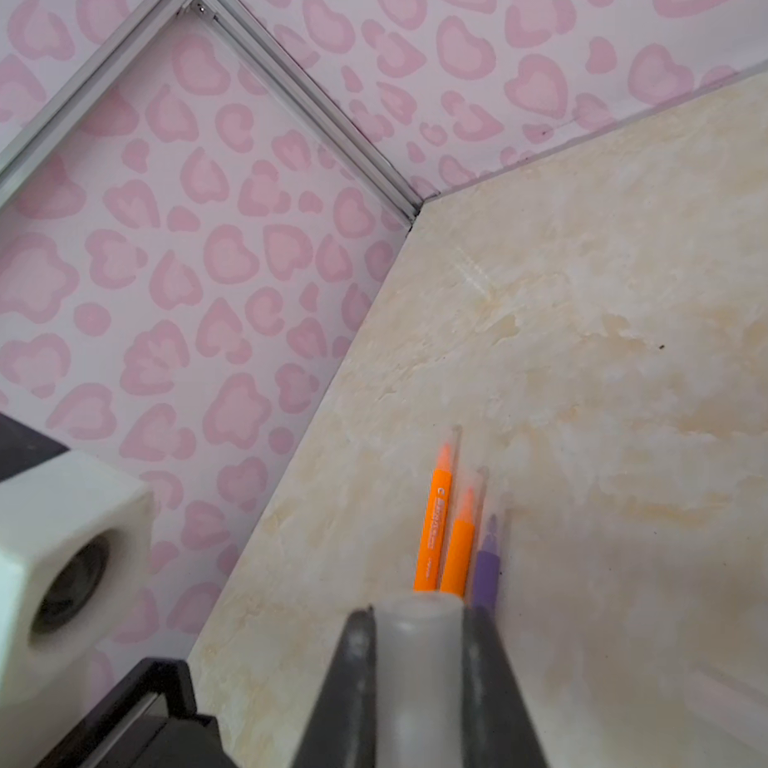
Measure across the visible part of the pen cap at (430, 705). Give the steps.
True span ~ 1.1 cm
Edges: (376, 706), (461, 705)
Apparent span = sqrt((461 - 376)**2 + (706 - 705)**2) = 85 px
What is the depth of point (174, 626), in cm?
65.6
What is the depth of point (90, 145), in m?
0.625
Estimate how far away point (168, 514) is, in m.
0.657
